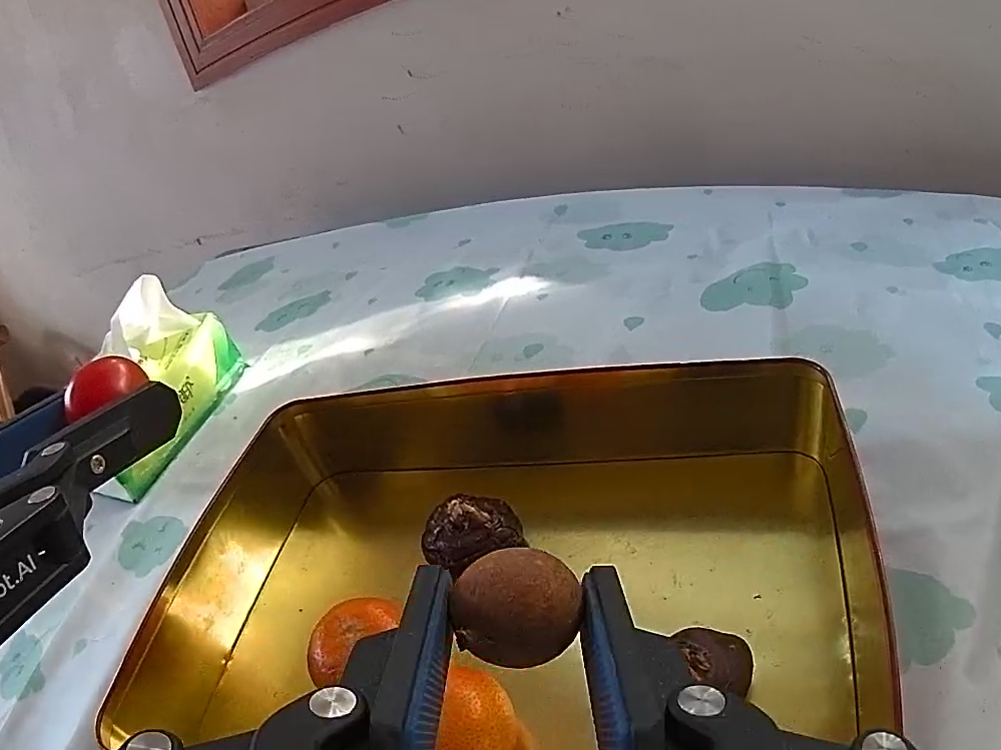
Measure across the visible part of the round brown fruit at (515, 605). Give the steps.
Physical size ≈ 2.3 cm
Endpoints: (515, 548), (515, 667)
Size in the image = 667 - 548 = 119 px
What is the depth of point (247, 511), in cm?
24.8
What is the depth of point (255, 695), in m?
0.212
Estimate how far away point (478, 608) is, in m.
0.109
